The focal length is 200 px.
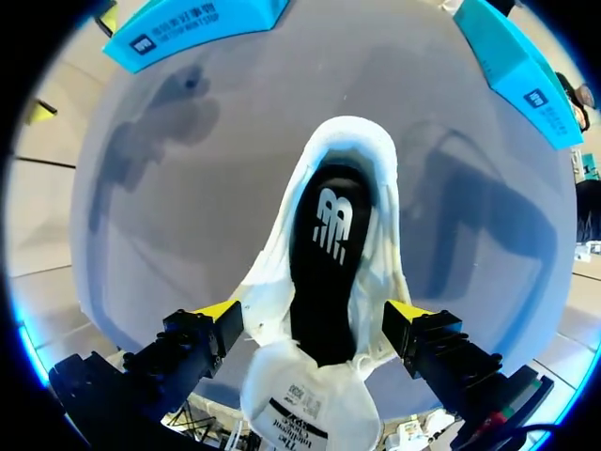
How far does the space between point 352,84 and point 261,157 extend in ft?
0.478

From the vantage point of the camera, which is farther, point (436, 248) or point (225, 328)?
point (436, 248)

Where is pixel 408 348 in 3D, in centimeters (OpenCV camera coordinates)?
(4.2, 5.1, 6.9)

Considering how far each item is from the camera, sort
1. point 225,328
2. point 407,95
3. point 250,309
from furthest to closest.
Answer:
1. point 407,95
2. point 250,309
3. point 225,328

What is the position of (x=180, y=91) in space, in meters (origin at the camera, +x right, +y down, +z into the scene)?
(-0.205, -0.215, 0.195)

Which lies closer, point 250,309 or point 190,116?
point 250,309

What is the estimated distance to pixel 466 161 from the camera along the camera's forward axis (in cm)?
19.2

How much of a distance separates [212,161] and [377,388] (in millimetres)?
379

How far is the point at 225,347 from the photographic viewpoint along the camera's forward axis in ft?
0.256

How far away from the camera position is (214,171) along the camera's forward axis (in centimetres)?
20.0

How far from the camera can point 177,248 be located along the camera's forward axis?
0.206 metres

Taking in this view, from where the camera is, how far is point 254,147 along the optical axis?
0.198 m

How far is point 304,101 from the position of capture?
19.4 centimetres

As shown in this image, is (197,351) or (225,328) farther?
(225,328)

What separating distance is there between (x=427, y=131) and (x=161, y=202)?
0.353 m

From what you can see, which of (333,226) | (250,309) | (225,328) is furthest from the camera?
(333,226)

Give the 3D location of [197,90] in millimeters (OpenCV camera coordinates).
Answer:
(-167, -203, 195)

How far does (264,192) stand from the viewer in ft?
0.657

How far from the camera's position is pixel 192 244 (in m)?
0.205

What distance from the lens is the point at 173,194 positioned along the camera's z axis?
0.203m

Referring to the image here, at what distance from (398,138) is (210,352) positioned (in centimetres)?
24.8

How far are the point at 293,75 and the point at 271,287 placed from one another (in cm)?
24.2

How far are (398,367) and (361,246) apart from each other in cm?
20.1
